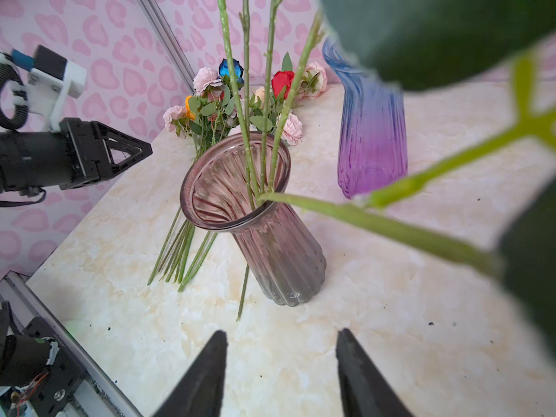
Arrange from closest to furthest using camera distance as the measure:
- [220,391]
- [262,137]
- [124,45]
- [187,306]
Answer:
[220,391]
[262,137]
[187,306]
[124,45]

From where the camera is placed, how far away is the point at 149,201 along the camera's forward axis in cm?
56.0

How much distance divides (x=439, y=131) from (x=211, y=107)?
503 millimetres

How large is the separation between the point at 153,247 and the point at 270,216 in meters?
0.384

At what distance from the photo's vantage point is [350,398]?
7.1cm

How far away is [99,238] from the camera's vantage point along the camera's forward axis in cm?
54.0

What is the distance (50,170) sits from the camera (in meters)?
0.254

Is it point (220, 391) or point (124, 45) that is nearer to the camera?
point (220, 391)

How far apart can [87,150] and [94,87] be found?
20.82 inches

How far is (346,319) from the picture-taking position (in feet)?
0.988

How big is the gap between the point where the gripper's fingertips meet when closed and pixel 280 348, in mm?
245

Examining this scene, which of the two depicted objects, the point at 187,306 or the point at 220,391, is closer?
the point at 220,391

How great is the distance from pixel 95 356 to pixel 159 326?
118mm

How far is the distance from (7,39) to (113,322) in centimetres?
60.3

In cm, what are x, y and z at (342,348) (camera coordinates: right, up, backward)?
(2.2, -4.4, -7.8)

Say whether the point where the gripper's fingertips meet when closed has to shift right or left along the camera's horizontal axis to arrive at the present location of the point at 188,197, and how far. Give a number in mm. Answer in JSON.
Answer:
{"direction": "left", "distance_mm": 75}

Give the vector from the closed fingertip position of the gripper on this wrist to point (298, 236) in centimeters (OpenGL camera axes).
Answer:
(2.3, 2.3, -16.0)

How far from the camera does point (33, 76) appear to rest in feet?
0.827

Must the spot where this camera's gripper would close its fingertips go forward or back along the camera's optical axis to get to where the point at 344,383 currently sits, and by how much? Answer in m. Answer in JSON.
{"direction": "back", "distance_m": 0.018}

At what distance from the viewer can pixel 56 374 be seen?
0.369 metres

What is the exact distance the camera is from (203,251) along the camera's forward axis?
430 millimetres

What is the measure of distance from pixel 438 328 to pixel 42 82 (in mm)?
514

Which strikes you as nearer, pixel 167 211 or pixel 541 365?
pixel 541 365

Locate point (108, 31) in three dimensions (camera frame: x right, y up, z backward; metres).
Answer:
(-0.461, 0.452, -0.639)

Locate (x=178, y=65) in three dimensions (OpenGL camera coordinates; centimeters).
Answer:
(-34.3, 46.2, -81.0)

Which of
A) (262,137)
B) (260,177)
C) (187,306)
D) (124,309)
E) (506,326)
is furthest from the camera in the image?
(124,309)

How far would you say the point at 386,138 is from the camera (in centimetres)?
28.5
